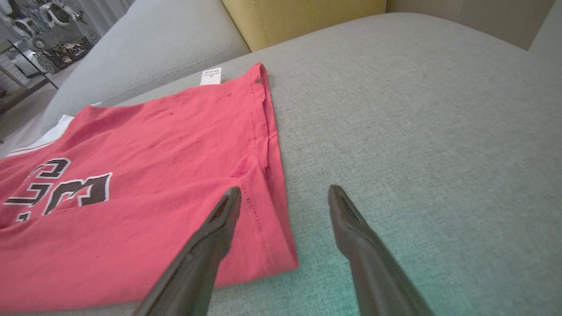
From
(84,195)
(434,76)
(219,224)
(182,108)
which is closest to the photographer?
(219,224)

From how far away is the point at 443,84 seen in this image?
0.646 ft

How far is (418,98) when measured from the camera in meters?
0.190

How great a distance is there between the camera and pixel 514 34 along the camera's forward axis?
40.1 centimetres

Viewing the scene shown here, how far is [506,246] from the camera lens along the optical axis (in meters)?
0.114

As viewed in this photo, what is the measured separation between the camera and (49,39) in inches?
85.66

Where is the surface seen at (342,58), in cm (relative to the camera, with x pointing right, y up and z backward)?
(7.3, 14.2, -25.9)

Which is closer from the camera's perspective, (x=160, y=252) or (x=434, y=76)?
(x=160, y=252)

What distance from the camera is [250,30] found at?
47.5 cm

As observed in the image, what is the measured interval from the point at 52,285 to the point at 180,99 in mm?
208

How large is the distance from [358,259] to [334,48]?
0.290 metres

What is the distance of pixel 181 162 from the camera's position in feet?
0.624

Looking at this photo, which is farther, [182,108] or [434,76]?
[182,108]

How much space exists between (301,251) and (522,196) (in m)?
0.141

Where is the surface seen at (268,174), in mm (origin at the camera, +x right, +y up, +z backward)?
(-10, 1, -162)

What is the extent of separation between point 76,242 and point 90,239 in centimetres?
1.2

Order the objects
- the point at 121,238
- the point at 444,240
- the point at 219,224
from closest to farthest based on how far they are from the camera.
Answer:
the point at 219,224 → the point at 444,240 → the point at 121,238

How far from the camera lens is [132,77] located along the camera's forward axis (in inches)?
19.04

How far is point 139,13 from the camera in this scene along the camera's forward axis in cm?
91.9

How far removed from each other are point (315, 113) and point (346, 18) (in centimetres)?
37.7

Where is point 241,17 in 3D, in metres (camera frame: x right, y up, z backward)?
(-0.093, 0.368, -0.494)

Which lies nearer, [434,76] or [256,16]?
[434,76]

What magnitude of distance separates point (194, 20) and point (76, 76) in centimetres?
35.7
